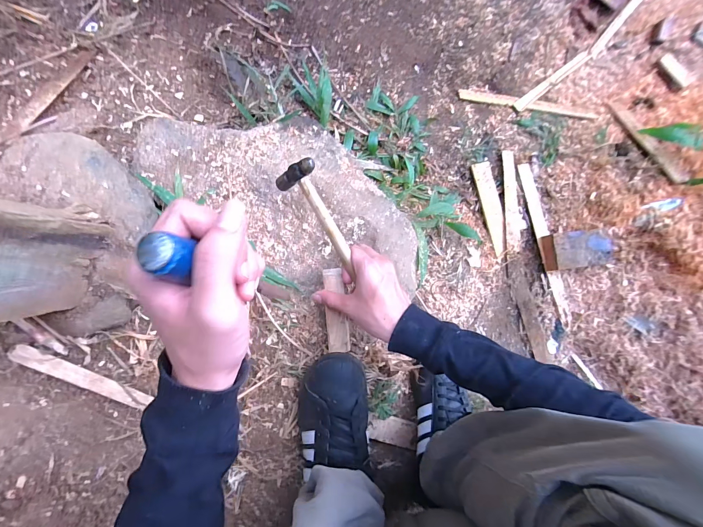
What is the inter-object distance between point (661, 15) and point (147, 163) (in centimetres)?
151.5

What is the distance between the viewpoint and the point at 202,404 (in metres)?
0.194

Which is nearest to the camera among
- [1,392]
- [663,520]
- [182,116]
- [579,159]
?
[663,520]

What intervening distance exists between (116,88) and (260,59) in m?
0.250

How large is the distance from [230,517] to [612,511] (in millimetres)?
494

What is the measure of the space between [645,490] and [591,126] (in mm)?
989

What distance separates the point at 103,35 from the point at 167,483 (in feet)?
2.078

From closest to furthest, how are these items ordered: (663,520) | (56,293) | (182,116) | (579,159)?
1. (663,520)
2. (56,293)
3. (182,116)
4. (579,159)

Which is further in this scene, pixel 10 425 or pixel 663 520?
pixel 10 425

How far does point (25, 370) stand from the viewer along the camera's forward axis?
0.360 m

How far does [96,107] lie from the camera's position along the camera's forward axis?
1.492 feet

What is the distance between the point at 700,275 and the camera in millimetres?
701

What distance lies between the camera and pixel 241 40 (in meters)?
0.577

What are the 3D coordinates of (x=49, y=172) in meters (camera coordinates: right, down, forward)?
(-0.323, -0.098, 0.334)

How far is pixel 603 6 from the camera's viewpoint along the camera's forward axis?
931mm

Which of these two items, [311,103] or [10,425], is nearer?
[10,425]

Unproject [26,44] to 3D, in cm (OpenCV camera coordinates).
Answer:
(-46.6, -31.4, 44.8)

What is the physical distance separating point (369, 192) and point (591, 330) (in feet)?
2.057

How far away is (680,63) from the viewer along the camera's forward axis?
39.24 inches

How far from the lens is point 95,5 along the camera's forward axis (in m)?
0.503

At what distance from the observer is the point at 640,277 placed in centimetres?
73.4

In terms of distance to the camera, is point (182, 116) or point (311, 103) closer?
point (182, 116)

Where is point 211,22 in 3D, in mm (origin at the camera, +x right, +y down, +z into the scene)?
(-256, -440, 569)
